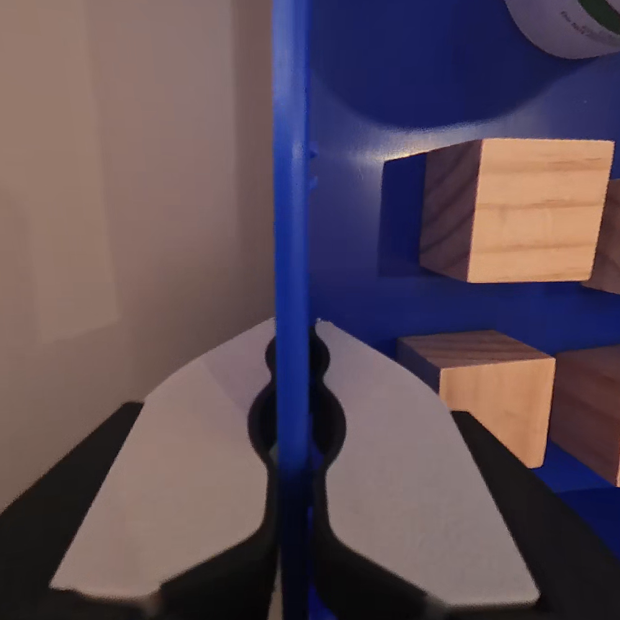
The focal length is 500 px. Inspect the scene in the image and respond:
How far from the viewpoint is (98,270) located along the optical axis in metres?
0.166

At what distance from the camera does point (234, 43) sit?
0.162 metres

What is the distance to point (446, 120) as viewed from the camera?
0.172 meters

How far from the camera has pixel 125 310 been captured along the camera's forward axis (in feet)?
0.559

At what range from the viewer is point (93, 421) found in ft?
0.573

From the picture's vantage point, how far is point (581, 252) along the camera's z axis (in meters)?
0.149

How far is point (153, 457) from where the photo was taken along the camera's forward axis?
0.080 metres

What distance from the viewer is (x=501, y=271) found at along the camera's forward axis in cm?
14.5

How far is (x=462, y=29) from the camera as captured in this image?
168 mm
